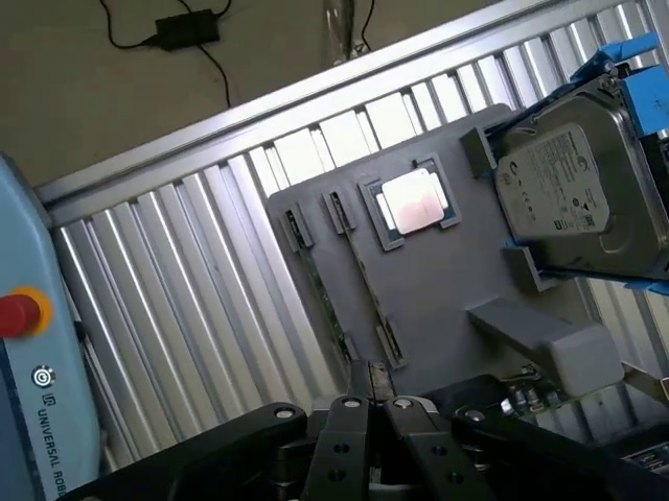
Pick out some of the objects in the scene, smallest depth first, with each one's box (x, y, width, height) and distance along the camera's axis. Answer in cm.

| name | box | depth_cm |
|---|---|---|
| silver CPU processor | [494, 74, 175, 205] | 22.3 |
| black power adapter | [149, 9, 71, 42] | 114.5 |

